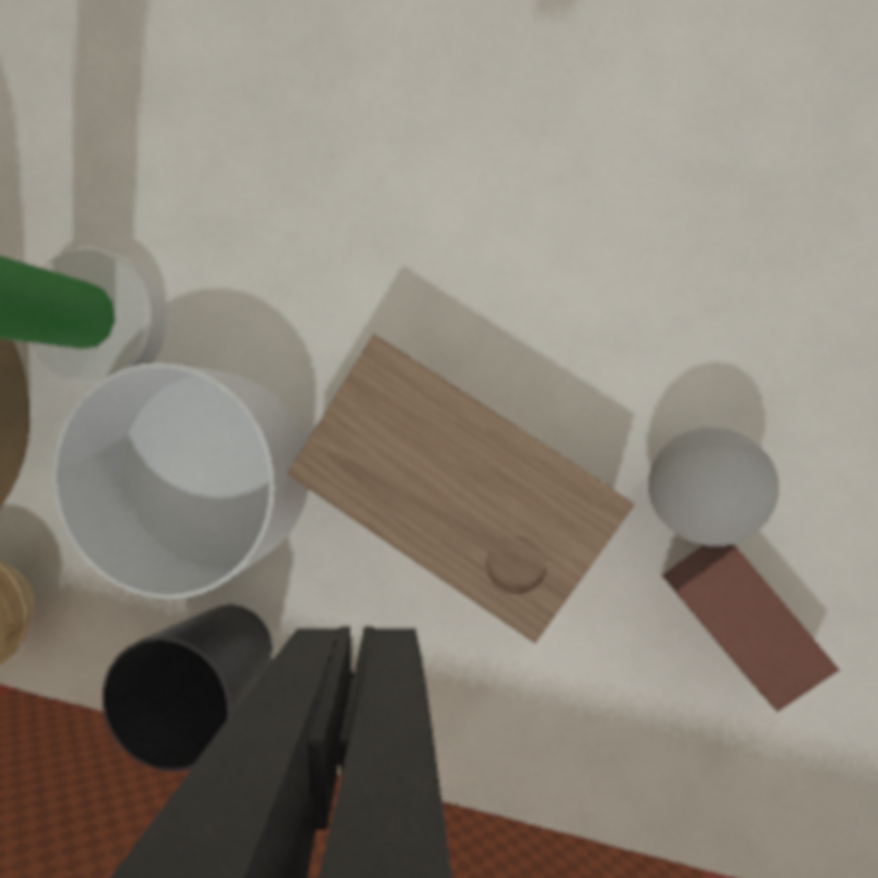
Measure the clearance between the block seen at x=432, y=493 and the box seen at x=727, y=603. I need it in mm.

53 mm

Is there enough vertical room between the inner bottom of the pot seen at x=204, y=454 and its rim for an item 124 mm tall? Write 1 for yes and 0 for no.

0

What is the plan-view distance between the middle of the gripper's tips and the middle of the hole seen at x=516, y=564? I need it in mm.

56 mm

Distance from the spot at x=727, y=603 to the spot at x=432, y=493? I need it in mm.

177 mm

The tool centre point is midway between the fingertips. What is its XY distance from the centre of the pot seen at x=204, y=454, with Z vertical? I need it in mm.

172 mm

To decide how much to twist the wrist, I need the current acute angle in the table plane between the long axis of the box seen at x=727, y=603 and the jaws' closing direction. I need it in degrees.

50°

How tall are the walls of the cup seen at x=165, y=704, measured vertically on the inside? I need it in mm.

75 mm

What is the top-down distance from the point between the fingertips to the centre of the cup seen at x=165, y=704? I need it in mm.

205 mm

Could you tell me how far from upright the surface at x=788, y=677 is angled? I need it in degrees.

90°

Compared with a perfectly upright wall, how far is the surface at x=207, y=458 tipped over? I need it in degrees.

90°

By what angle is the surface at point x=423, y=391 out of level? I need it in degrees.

0°

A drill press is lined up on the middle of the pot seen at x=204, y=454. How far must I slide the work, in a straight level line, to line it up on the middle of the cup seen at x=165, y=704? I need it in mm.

121 mm

